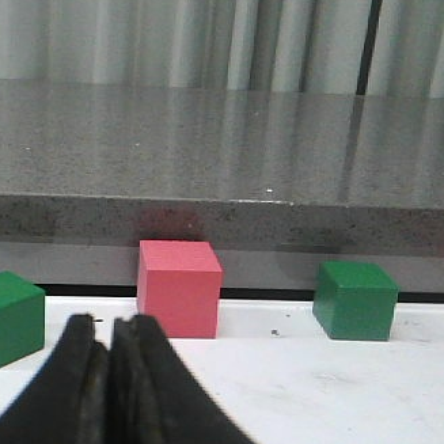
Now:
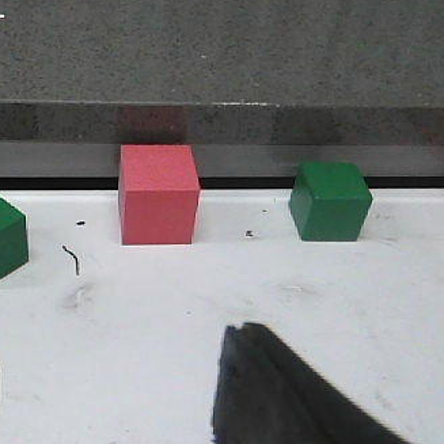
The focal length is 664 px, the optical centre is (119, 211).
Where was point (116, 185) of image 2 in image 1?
[134, 289]
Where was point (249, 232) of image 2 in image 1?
[274, 331]
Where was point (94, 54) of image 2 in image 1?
[113, 170]
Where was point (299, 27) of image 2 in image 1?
[303, 161]
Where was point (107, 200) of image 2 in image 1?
[125, 304]
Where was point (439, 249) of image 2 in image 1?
out of view
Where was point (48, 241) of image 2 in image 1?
hidden
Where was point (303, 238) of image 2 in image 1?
[331, 337]
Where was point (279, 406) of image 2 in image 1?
on the gripper
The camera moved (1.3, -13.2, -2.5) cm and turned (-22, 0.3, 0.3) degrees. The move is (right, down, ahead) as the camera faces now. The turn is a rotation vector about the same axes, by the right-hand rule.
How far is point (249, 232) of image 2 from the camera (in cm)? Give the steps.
Same point in image 1: (274, 331)
Lens distortion: small
With the camera's turn undone = (274, 331) rotated by (22, -0.3, -0.3) degrees = (271, 72)
Parallax in y = 72 - 232 = -160 px
Pixels from centre = 72 - 211 = -139 px
Depth = (focal length × move down - pixels from centre × move ahead) / parallax = (664 × (-13.2) - (-139) × (-2.5)) / (-160) = (-8764.8 - 347.5) / (-160) = -9112.3 / (-160) = 57.0 cm
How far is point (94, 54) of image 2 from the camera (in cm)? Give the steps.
Same point in image 1: (113, 170)
Lens distortion: small
With the camera's turn undone = (113, 170) rotated by (22, -0.3, -0.3) degrees = (108, -106)
Parallax in y = -106 - 54 = -160 px
Pixels from centre = -106 - 211 = -317 px
Depth = (focal length × move down - pixels from centre × move ahead) / parallax = (664 × (-13.2) - (-317) × (-2.5)) / (-160) = (-8764.8 - 792.5) / (-160) = -9557.3 / (-160) = 59.7 cm
